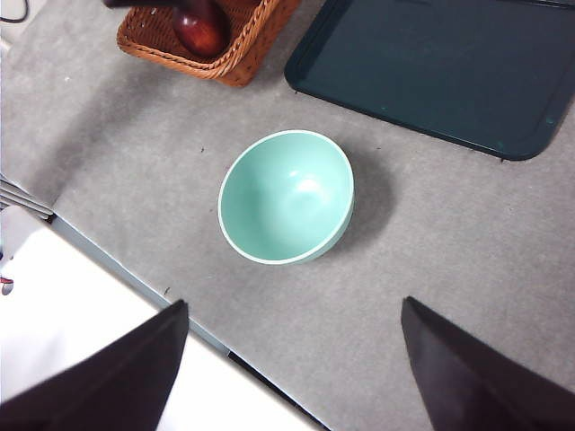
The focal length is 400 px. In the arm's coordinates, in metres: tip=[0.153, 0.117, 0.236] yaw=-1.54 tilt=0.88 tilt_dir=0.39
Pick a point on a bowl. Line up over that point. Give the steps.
Bowl: pixel (286, 192)
Where the gripper would land: (405, 368)
Gap right in the image ≈ -0.095 m
Gap up in the image ≈ 0.161 m
Image right, in the arm's axes = (cos(yaw), sin(yaw)) = (cos(-1.54), sin(-1.54)) = (0.031, -1.000)
Image up, in the arm's axes = (-sin(yaw), cos(yaw)) = (1.000, 0.031)
Move = gap right × image right + gap up × image up = -0.095 × (0.031, -1.000) + 0.161 × (1.000, 0.031) = (0.158, 0.100) m
Goal = tip + move = (0.153, 0.117) + (0.158, 0.100) = (0.311, 0.217) m
Length of the move = √(0.158² + 0.100²) = 0.187 m
Lined up before the move (within 0.02 m)? 0.187 ≥ 0.02, so no
